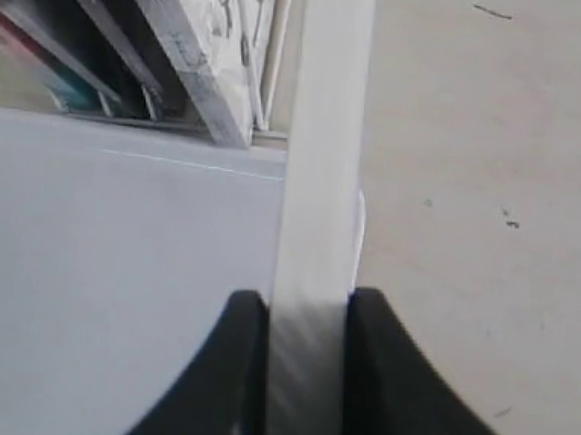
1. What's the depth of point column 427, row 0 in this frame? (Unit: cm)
42.8 cm
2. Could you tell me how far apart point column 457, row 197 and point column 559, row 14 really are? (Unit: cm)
12.1 cm
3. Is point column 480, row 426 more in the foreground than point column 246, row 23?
Yep
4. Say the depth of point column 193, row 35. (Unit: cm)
30.2 cm
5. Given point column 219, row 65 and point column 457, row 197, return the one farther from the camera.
Point column 457, row 197
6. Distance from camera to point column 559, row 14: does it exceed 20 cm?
Yep
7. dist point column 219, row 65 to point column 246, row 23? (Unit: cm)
4.1 cm
